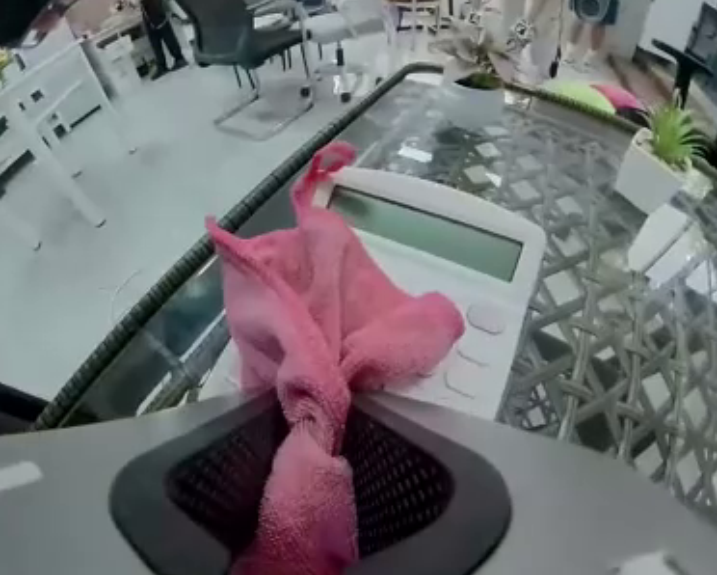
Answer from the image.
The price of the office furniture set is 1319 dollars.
Which object has the greater depth, the pink cloth at (313, 346) or the calculator at (451, 257)?
The calculator sits farther back.

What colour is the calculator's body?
White

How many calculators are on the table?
There is one calculator on the table.

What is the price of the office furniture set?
The office furniture set costs 1319 dollars.

Estimate the distance between the camera and pixel (432, 346).
11.2 cm, roughly.

Does pixel (178, 217) fall at a range of less than 300 cm from the camera? Return a boolean.
true

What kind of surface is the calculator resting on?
It is resting on a glass-topped table with a woven lattice pattern beneath the glass.

Estimate depth: pixel (390, 89).
It's roughly 29.1 cm from the lens.

